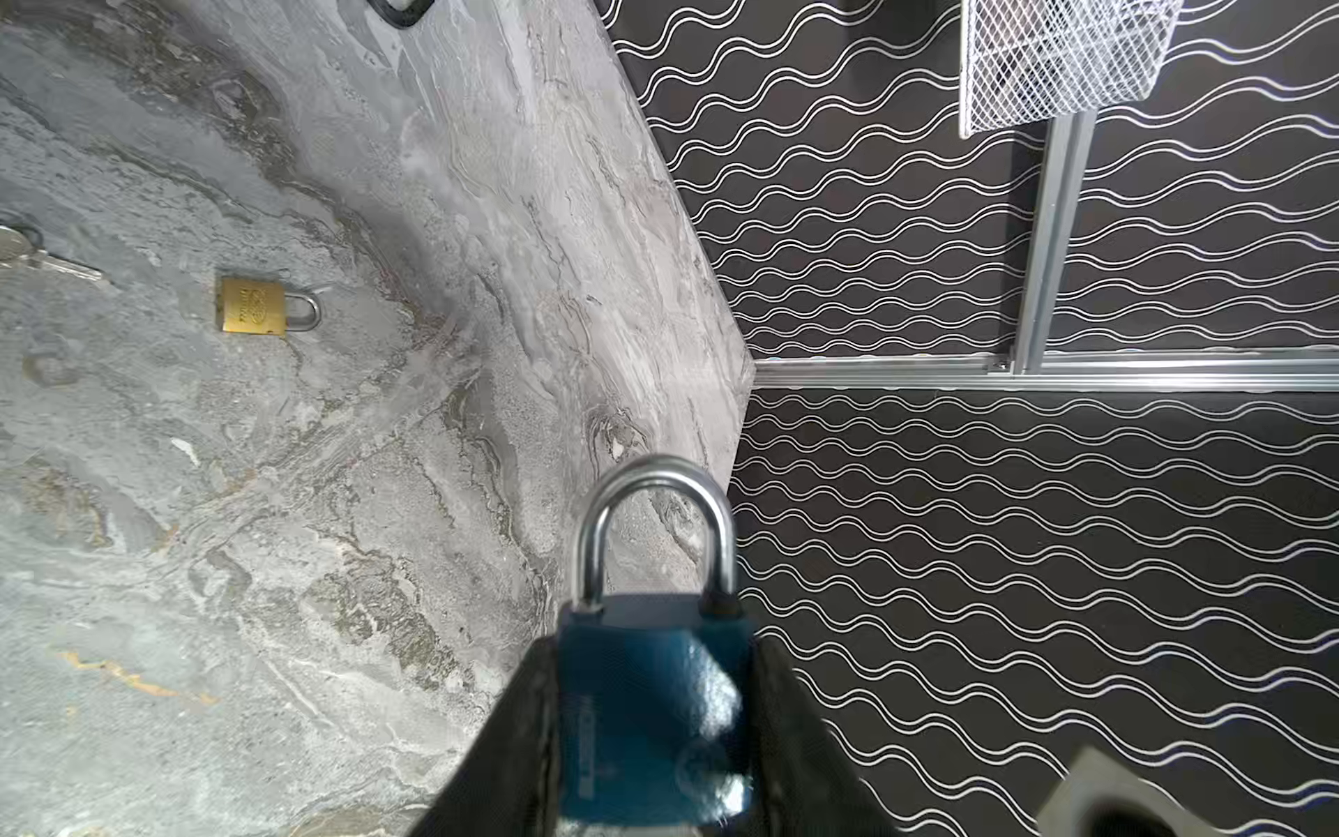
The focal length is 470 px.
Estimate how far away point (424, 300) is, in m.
0.311
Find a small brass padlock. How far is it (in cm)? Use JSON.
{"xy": [253, 312], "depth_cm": 22.6}
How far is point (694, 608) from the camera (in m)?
0.091
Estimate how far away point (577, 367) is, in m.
0.439
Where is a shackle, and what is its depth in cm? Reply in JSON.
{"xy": [653, 472], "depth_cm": 9.1}
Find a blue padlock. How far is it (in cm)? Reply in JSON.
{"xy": [653, 652], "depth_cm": 8.4}
